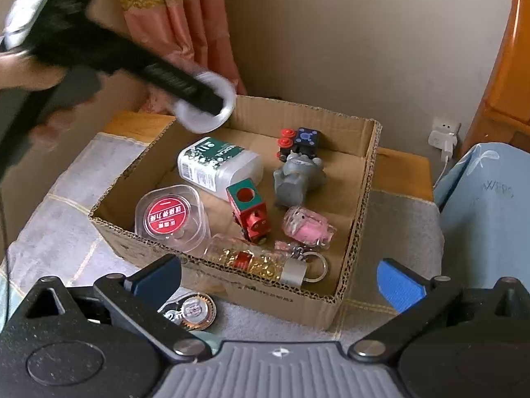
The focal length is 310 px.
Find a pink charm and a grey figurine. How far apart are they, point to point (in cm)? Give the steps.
Pink charm: at (309, 224), depth ≈ 29.2 cm
Grey figurine: at (299, 179), depth ≈ 31.4 cm
Difference across the image ≈ 4.5 cm
Depth difference = 31.4 − 29.2 = 2.2 cm
Total distance = √(difference across the image² + depth difference²) = √(4.5² + 2.2²) = 5.0 cm
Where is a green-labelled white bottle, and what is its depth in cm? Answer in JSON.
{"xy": [217, 163], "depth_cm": 32.5}
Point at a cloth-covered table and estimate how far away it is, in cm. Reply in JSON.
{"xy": [61, 231], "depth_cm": 33.7}
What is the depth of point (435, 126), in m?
0.85
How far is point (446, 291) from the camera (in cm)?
7.9
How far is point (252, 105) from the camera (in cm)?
40.9
